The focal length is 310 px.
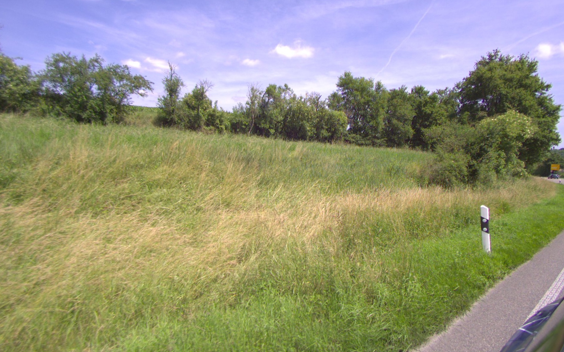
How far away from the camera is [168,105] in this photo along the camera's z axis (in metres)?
26.9

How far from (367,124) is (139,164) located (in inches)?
1503

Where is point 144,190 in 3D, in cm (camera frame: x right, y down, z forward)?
(-318, 33, 718)

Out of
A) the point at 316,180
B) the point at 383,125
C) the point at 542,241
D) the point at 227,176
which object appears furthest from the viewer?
the point at 383,125

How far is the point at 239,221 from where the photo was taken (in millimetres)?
6655

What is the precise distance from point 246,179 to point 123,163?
342 cm

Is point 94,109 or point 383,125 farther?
point 383,125

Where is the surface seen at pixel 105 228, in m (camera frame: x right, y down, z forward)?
(-2.87, 0.83, 5.02)

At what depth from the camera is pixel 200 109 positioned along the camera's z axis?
28.7 meters

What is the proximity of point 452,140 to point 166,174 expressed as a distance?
19076 mm

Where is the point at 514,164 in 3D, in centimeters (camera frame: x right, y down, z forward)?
(2089, -103, 2811)

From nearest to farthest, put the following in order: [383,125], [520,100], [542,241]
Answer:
[542,241], [520,100], [383,125]

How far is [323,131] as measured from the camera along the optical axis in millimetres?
37577

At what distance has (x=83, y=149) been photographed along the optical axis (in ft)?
25.1

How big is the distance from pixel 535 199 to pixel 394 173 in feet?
32.0

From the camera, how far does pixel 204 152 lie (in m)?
9.81

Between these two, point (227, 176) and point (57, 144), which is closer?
point (57, 144)

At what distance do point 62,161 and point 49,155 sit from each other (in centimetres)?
87

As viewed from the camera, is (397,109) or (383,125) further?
(397,109)

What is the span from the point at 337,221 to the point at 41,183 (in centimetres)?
597

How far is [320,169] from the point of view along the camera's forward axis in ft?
39.7

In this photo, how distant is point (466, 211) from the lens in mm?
10002

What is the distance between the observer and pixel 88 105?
21.6 m
